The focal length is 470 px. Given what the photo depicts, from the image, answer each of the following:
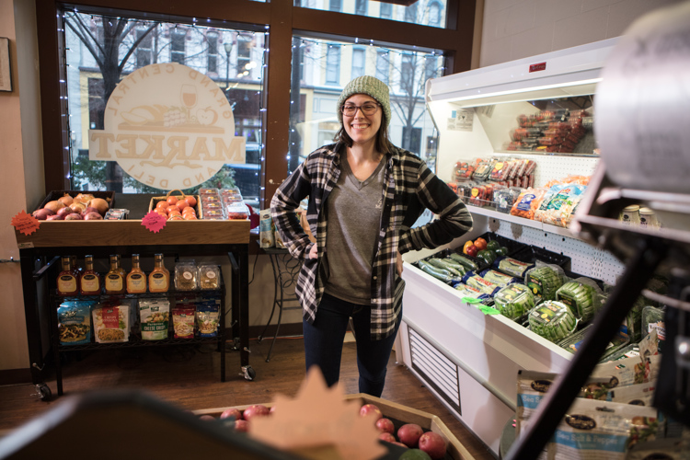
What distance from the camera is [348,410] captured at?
1.90ft

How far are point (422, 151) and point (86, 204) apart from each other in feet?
8.53

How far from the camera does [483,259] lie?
295 cm

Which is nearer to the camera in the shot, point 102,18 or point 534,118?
point 534,118

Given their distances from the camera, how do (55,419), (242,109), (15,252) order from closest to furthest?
(55,419)
(15,252)
(242,109)

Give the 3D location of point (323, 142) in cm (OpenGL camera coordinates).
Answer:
(-17, 71, -380)

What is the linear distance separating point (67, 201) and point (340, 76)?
2.17m

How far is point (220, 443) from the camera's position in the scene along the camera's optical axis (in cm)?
41

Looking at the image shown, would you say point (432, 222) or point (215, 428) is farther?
point (432, 222)

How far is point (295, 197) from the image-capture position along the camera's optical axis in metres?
2.20

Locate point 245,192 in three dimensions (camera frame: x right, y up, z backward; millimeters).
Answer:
(-782, 292, -3691)

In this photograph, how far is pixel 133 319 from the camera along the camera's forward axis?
3.06 meters

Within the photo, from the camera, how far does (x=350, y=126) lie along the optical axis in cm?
196

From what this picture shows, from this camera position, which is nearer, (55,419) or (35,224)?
(55,419)

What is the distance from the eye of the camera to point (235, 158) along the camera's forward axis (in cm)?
360

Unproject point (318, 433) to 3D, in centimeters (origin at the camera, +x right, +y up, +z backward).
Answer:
(-3, -24, -55)

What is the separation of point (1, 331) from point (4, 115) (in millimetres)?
1337

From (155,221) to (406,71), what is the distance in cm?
238

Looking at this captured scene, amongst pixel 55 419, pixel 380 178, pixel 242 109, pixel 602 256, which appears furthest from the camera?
pixel 242 109

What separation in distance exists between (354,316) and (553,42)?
2.29 meters

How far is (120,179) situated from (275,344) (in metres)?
1.69

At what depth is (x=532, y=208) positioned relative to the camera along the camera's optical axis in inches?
94.1

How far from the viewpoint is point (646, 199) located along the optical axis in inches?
18.6
